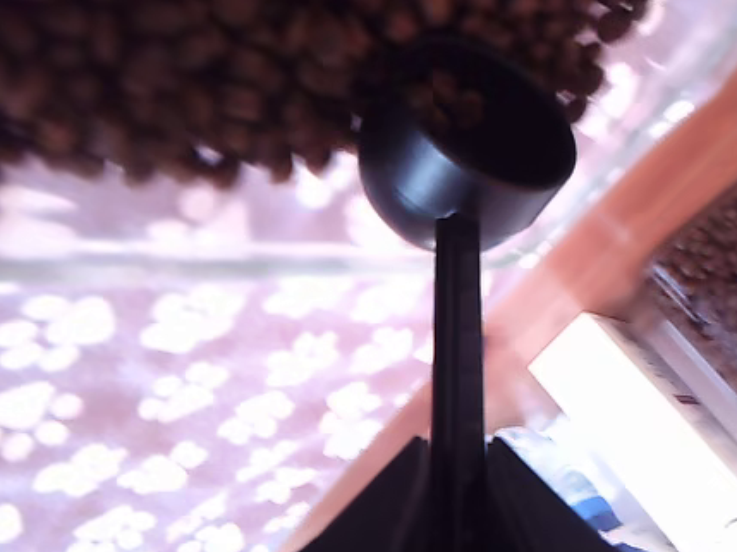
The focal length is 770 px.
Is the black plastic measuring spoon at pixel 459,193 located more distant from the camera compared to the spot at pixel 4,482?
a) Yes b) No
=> b
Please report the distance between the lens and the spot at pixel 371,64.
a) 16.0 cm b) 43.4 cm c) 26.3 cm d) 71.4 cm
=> a
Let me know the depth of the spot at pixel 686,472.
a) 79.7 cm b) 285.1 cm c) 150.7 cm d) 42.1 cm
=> d
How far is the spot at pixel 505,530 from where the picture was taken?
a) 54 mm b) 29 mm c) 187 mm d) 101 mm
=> d
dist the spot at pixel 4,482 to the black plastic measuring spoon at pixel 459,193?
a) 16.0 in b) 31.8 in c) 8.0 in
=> c
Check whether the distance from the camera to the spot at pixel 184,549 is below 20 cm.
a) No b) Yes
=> a
